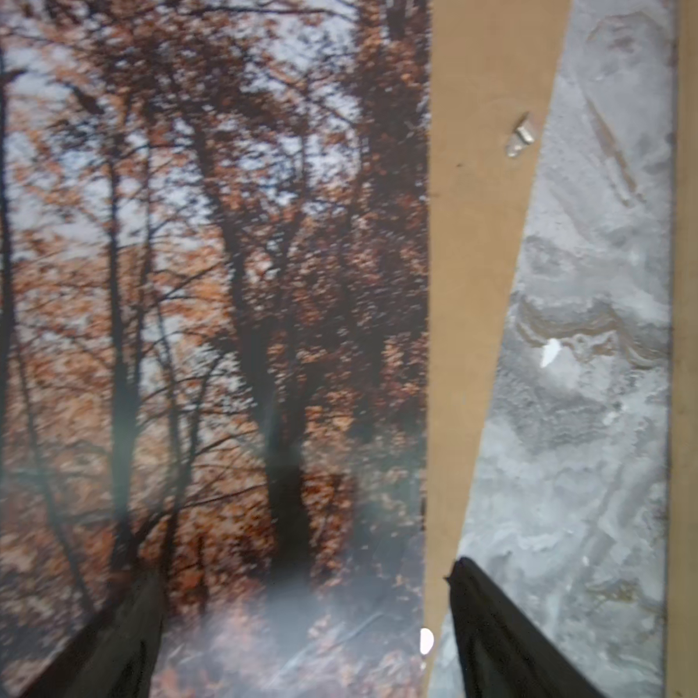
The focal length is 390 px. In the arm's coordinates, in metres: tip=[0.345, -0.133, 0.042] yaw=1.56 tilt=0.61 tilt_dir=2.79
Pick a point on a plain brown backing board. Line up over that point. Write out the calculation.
Plain brown backing board: at (497, 42)
Spot straight below the gripper: (280, 542)
Gap right in the image ≈ 0.089 m
Gap up in the image ≈ 0.178 m
Image right, in the arm's axes = (cos(yaw), sin(yaw)) = (cos(1.56), sin(1.56)) = (0.011, 1.000)
Image up, in the arm's axes = (-sin(yaw), cos(yaw)) = (-1.000, 0.011)
Move = gap right · image right + gap up · image up = 0.089 · (0.011, 1.000) + 0.178 · (-1.000, 0.011) = (-0.177, 0.091) m
Goal = tip + move = (0.345, -0.133) + (-0.177, 0.091) = (0.168, -0.042) m
Length of the move = √((-0.177)² + 0.091²) = 0.199 m
Lined up before the move (within 0.02 m)? 0.199 ≥ 0.02, so no
